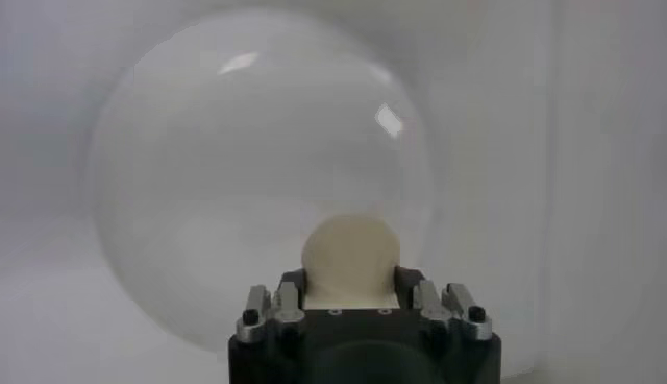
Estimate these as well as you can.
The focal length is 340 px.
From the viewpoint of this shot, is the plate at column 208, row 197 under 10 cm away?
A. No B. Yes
A.
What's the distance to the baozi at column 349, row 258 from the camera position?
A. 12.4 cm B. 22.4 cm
B.
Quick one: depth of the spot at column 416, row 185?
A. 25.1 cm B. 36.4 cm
B.
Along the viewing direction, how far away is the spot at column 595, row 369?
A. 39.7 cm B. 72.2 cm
A.
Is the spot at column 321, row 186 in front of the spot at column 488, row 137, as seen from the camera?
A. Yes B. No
A.
